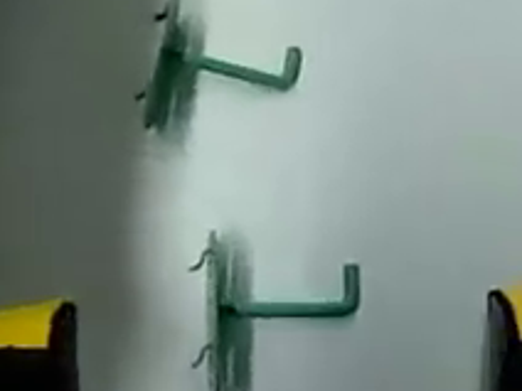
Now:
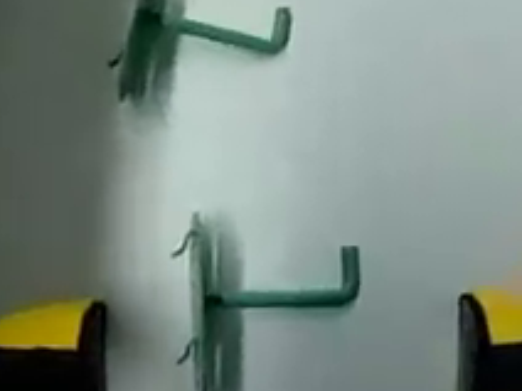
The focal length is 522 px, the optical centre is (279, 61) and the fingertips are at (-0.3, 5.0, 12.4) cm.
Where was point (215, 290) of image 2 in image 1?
[228, 301]
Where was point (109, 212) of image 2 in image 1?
[134, 233]
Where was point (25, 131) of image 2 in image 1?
[57, 158]
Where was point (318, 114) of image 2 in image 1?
[327, 142]
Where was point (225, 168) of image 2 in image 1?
[240, 190]
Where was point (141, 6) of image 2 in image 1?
[165, 44]
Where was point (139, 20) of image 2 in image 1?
[162, 58]
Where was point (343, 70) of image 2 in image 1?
[350, 101]
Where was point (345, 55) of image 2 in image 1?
[352, 87]
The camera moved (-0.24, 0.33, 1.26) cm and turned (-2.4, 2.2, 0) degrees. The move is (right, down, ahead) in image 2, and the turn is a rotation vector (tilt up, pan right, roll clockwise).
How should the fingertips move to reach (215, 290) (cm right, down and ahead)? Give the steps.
Same point in image 1: (228, 301)
Lens distortion: too large to triangulate
Depth ≈ 12.3 cm
Right of the camera ≈ -1.6 cm
Down from the camera ≈ 5.8 cm
Offset = (right, down, depth) - fingertips = (-1.6, 5.8, 12.3) - (-0.3, 5.0, 12.4) = (-1.3, 0.8, -0.1) cm
Would closing now pinch that exact spot? yes
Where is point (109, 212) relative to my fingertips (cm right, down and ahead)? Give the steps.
Same point in image 1: (134, 233)
Lens distortion: too large to triangulate
Depth ≈ 13.0 cm
Right of the camera ≈ -4.5 cm
Down from the camera ≈ 4.0 cm
Offset = (right, down, depth) - fingertips = (-4.5, 4.0, 13.0) - (-0.3, 5.0, 12.4) = (-4.2, -1.0, 0.6) cm
Would closing now pinch that exact spot? maybe
